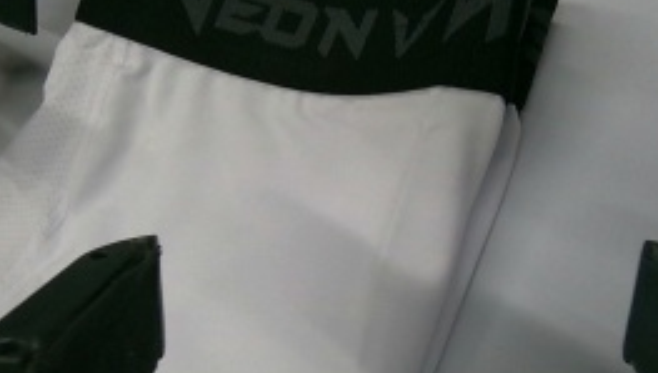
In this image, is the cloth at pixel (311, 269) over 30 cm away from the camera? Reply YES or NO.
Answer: NO
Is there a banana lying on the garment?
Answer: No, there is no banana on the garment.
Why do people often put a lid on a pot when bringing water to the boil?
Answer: A lid traps heat and steam, so the water boils faster.
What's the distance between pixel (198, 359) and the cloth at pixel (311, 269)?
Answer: 4.0 cm
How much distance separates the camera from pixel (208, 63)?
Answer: 16.8 cm
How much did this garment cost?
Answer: I can't tell from the photo how much the garment cost.
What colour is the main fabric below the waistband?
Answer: The main fabric below the waistband is white.
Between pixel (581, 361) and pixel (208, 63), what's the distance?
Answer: 12.9 cm
